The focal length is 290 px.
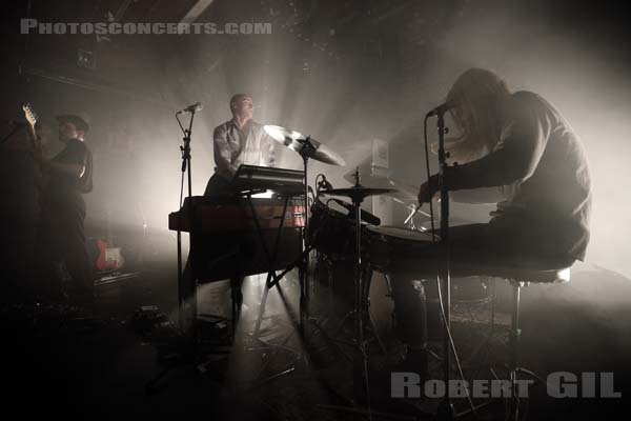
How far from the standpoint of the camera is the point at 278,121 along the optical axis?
22.7ft

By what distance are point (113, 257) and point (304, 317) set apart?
4290 mm

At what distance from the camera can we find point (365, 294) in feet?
8.42

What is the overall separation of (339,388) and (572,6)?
4.72m

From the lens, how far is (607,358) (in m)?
2.21

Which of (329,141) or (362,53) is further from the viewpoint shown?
(329,141)

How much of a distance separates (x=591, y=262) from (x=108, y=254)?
283 inches

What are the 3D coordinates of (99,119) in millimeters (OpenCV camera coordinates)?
(-4454, -1875, 5957)

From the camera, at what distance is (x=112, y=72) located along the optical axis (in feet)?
20.4

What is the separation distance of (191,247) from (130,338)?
131 centimetres

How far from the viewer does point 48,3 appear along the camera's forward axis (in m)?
5.19

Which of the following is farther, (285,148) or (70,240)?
(285,148)

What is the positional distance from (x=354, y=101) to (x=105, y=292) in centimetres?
573

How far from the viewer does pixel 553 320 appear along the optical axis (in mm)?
2811

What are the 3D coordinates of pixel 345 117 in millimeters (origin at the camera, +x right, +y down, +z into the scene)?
(667, -2073, 6438)

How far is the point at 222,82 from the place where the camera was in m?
6.97

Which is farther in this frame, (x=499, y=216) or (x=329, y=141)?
(x=329, y=141)

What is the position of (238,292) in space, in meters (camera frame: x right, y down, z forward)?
(-0.62, 0.65, 2.32)

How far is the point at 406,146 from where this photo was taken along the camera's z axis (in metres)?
6.27

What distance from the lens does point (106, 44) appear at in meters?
6.02

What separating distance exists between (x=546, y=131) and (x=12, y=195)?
22.9 ft

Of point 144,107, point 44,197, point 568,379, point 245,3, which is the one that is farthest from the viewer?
point 144,107

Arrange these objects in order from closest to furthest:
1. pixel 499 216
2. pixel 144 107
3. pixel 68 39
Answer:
pixel 499 216 → pixel 68 39 → pixel 144 107
